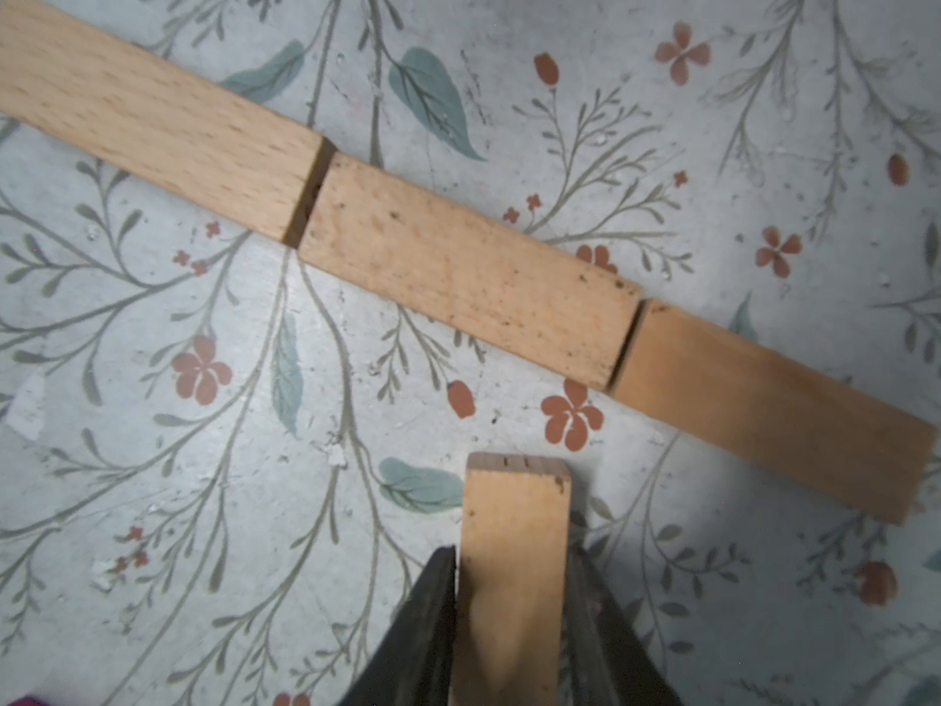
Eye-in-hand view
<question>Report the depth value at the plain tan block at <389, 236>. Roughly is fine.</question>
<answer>9 cm</answer>
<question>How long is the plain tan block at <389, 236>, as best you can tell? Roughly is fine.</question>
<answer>8 cm</answer>
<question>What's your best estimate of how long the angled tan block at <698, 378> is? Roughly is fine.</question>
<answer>8 cm</answer>
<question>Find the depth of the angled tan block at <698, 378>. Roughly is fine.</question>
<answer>9 cm</answer>
